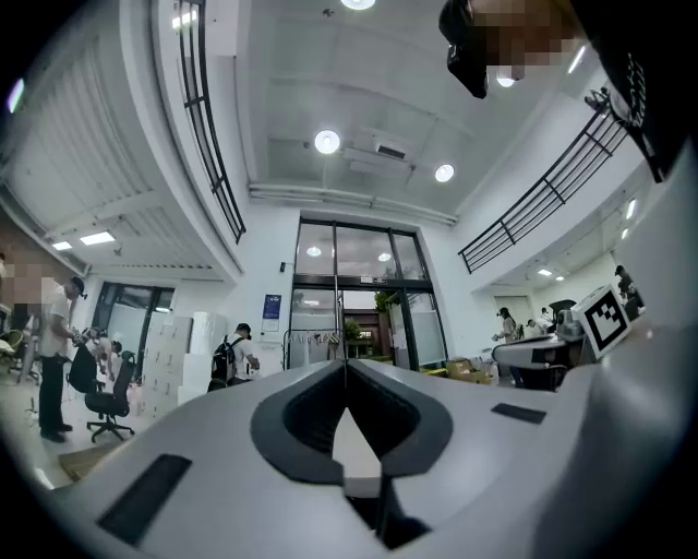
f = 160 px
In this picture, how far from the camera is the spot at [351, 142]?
2.510 metres
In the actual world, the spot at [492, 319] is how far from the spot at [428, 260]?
2.104 metres
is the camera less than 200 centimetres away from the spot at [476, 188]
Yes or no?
no
